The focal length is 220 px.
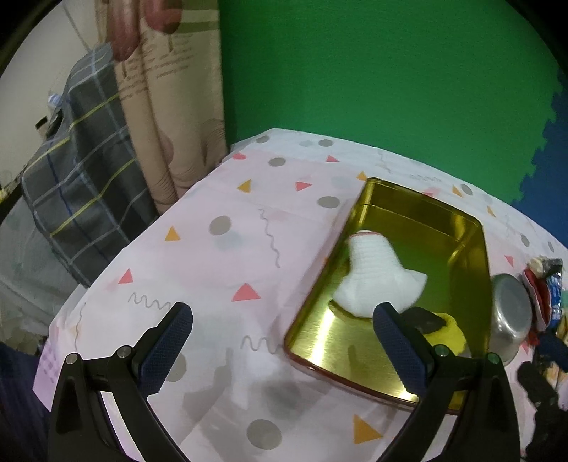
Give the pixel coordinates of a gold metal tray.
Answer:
(476, 227)

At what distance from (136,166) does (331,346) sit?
2.318 ft

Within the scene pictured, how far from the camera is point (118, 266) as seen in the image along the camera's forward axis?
249 millimetres

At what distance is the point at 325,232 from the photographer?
0.27 m

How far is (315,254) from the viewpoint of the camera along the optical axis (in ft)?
0.81

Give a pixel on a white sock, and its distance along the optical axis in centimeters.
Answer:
(373, 274), 18.7 centimeters

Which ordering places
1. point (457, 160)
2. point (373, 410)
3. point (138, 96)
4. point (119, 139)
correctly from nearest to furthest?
point (373, 410)
point (138, 96)
point (457, 160)
point (119, 139)

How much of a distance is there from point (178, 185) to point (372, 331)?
43.7 cm

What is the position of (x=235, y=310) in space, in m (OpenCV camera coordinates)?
(-0.048, 0.070, 0.208)

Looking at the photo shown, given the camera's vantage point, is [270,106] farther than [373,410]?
Yes

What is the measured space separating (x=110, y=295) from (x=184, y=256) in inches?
4.90

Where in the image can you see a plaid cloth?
(78,171)

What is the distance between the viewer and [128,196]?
0.55 metres

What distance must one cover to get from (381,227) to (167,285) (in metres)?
0.28

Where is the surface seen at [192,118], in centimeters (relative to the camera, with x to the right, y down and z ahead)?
(-17.9, -24.4, 36.0)

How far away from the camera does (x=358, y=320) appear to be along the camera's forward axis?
19.4cm

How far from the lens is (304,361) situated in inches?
5.45

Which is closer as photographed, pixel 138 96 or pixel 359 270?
pixel 359 270

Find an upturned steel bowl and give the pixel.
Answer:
(511,313)

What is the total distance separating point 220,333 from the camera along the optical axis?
0.19 m

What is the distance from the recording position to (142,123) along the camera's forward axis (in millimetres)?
304
